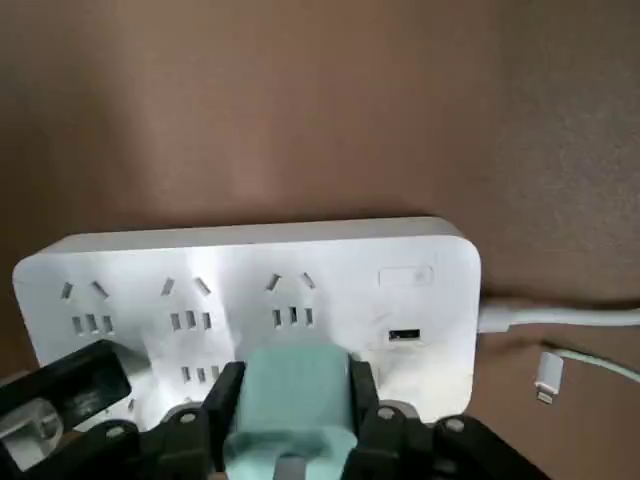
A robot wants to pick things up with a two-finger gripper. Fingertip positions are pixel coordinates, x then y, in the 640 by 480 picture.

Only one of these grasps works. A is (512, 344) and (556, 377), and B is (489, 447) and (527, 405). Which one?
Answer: A

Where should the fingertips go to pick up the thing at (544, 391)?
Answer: [[513, 385], [558, 336]]

